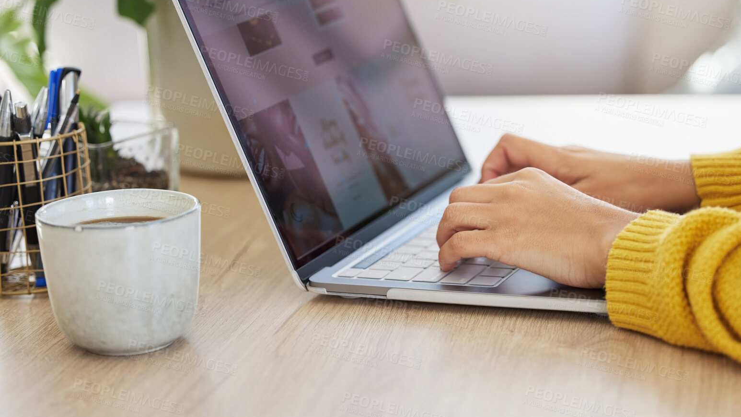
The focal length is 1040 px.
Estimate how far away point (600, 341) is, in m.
0.55
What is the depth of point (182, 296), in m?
0.55
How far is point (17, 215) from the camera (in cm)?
62.1
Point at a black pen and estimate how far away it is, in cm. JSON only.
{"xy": [29, 185], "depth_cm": 61.9}
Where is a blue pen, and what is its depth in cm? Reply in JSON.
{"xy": [53, 129], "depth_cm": 62.8}
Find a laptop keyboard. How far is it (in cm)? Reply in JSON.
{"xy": [425, 266], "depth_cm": 62.9}
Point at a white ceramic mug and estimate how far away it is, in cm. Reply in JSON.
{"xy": [122, 268], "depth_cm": 52.7}
